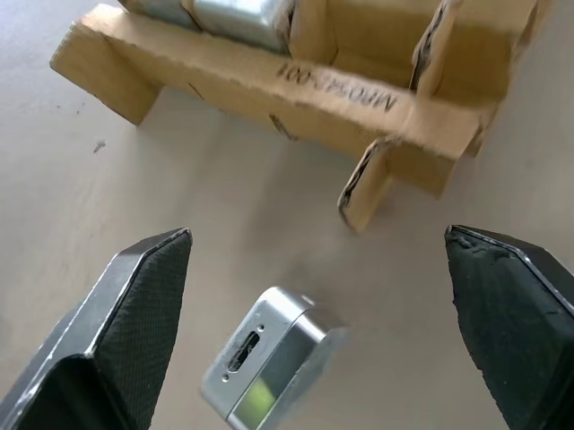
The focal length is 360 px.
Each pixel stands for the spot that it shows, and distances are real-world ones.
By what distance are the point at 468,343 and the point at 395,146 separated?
0.06 metres

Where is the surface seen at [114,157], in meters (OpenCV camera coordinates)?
(-0.091, -0.031, 0.192)

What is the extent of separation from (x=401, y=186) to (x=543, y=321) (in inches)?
2.91

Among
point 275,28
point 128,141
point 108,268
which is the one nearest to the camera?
point 108,268

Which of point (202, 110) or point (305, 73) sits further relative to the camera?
point (202, 110)

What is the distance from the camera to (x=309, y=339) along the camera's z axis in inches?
4.01

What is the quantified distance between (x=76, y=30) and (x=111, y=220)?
91 mm

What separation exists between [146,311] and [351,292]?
0.252 feet

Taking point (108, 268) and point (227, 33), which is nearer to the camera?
point (108, 268)

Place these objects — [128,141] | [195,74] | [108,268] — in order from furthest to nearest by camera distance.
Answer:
1. [128,141]
2. [195,74]
3. [108,268]

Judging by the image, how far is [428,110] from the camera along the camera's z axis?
0.334ft

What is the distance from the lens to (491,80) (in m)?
0.12

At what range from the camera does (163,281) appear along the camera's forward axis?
8.0cm

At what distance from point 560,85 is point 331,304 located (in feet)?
0.36

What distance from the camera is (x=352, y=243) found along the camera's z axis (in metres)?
0.13

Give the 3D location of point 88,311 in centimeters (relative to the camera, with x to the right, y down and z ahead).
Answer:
(-3.3, 1.7, 6.1)

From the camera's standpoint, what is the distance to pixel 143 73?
0.584 feet

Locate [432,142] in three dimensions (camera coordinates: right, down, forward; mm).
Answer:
(43, -20, 100)

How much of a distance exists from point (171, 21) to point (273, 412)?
6.06 inches

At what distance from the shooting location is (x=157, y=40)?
0.15 meters

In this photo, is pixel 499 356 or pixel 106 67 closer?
pixel 499 356

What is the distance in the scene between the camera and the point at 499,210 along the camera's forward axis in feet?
0.38

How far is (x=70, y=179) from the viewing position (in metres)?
0.20
